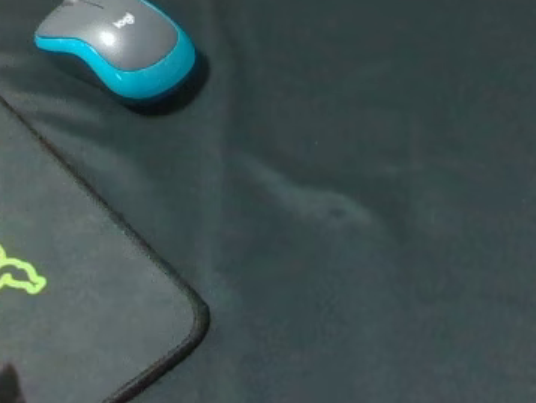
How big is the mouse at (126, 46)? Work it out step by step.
Physical size: about 8.0 cm
Endpoints: (62, 4), (182, 83)
Size in pixels = sqrt((182 - 62)^2 + (83 - 4)^2) = 144 px
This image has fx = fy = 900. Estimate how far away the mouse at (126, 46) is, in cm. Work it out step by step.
Depth = focal length * physical size / size in pixels = 900 * 8.0 / 144 = 50.0 cm
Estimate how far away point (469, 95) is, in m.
0.487
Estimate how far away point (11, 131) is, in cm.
47.8
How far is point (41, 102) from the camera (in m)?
0.494
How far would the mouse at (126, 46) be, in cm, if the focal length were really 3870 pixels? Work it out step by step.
Depth = focal length * physical size / size in pixels = 3870 * 8.0 / 144 = 215.0 cm
